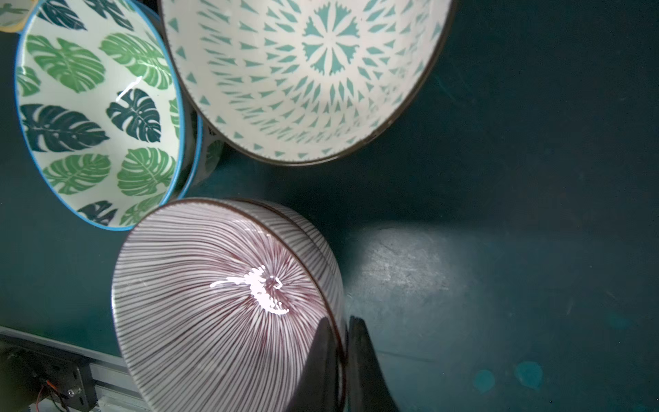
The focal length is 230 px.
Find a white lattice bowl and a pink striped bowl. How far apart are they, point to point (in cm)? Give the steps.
White lattice bowl: at (300, 76), depth ≈ 13.5 cm
Pink striped bowl: at (227, 285), depth ≈ 13.4 cm
Difference across the image ≈ 12.1 cm
Depth difference = 13.5 − 13.4 = 0.1 cm
Distance = √(difference across the image² + depth difference²) = √(12.1² + 0.1²) = 12.1 cm
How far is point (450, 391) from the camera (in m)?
0.172
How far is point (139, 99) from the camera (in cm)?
16.4
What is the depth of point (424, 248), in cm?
16.0
